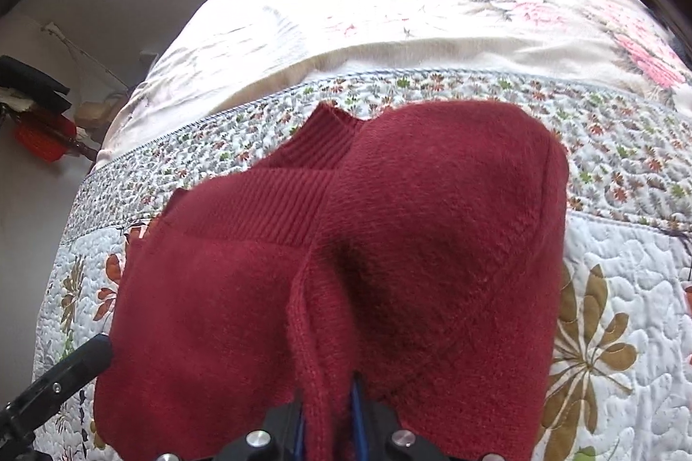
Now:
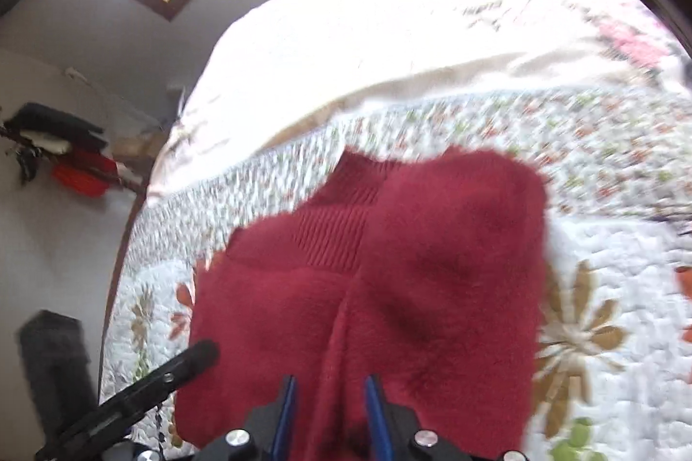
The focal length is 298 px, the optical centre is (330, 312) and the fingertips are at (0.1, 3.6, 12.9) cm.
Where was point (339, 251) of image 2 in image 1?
[297, 220]
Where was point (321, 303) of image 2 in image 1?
[268, 284]
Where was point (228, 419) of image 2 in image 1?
[153, 424]
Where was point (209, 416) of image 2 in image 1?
[130, 419]
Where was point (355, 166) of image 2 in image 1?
[329, 121]
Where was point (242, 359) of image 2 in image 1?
[172, 349]
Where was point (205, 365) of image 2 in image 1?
[99, 368]
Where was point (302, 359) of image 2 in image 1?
[244, 353]
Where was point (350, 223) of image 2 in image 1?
[314, 188]
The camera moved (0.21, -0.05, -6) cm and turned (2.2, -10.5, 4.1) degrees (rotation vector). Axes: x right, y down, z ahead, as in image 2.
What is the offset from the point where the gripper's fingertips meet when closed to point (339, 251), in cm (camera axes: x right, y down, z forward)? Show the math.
In image 1: (297, 220)
Lens distortion: small
Corrected for the turn = (297, 220) rotated by (-2.2, 10.5, -4.1) degrees = (346, 233)
Parallax in y = 233 - 251 = -18 px
Pixels from centre = 233 - 312 = -79 px
Depth = (focal length * move down - pixels from centre * move ahead) / parallax = (298 * (-0.05) - (-79) * (-6)) / (-18) = (-14.9 - 474) / (-18) = -488.9 / (-18) = 27.2 cm
Right of the camera = (x - centre x) * depth / focal length = (339 - 330) * 27.2 / 298 = 0.8 cm
Down from the camera = (y - centre y) * depth / focal length = (251 - 312) * 27.2 / 298 = -5.6 cm
From the fingertips = (right, down, depth) - fingertips = (0.8, -5.6, 27.2) - (0.1, 3.6, 12.9) = (0.7, -9.2, 14.3) cm
Between the fingers? no
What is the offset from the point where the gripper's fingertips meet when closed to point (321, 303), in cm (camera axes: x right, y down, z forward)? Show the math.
In image 1: (268, 284)
Lens distortion: small
Corrected for the turn = (268, 284) rotated by (-2.2, 10.5, -4.1) degrees = (322, 298)
Parallax in y = 298 - 303 = -5 px, too small to triangulate
Depth: about 25.3 cm
Right of the camera = (x - centre x) * depth / focal length = (321 - 330) * 25.3 / 298 = -0.8 cm
Down from the camera = (y - centre y) * depth / focal length = (303 - 312) * 25.3 / 298 = -0.8 cm
From the fingertips = (right, down, depth) - fingertips = (-0.8, -0.8, 25.3) - (0.1, 3.6, 12.9) = (-0.9, -4.4, 12.4) cm
Between the fingers? no
